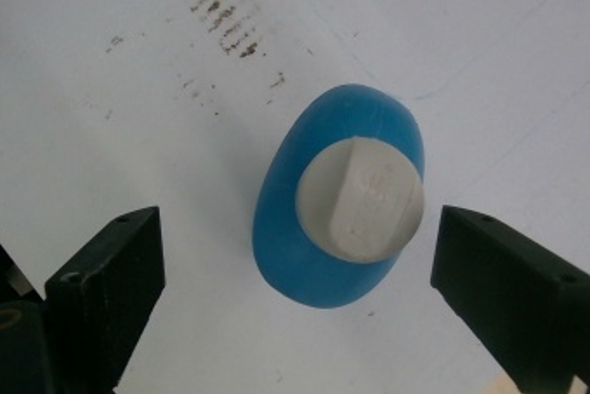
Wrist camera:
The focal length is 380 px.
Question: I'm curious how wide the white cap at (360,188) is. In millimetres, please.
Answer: 32 millimetres

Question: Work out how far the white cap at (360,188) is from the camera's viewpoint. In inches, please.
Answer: 3.7 inches

